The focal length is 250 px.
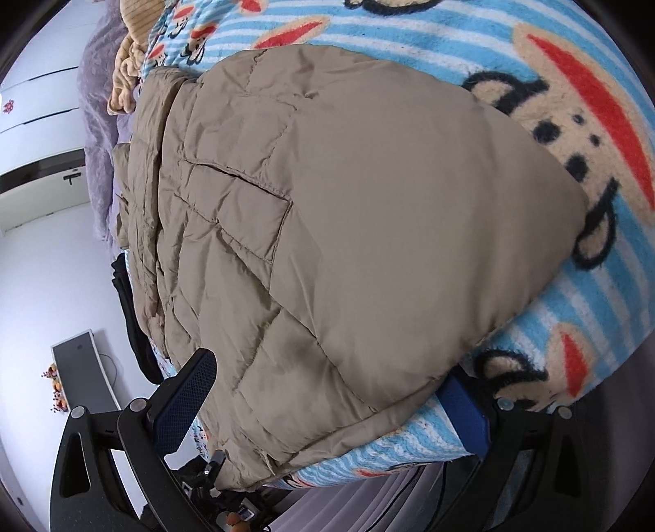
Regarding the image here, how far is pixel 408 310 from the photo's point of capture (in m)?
0.070

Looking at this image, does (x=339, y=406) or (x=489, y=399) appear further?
(x=339, y=406)

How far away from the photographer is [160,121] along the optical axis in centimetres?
18.5

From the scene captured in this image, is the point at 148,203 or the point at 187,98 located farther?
the point at 148,203

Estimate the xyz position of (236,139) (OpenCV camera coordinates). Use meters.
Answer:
(-0.054, -0.088, 0.134)

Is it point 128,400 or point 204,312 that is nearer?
point 204,312

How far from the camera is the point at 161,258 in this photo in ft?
0.968

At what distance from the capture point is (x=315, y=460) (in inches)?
6.19

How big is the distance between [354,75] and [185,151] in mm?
177

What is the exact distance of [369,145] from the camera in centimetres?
7.3

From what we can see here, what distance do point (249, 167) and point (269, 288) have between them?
70 mm

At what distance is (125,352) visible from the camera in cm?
144.5

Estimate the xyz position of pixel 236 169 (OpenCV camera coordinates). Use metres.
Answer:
(-0.051, -0.066, 0.136)

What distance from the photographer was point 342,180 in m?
0.087

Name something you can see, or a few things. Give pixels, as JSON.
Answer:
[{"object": "blanket", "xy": [573, 348]}]

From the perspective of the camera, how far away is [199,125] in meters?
0.154

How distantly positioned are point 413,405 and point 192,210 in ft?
0.658

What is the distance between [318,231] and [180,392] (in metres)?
0.085
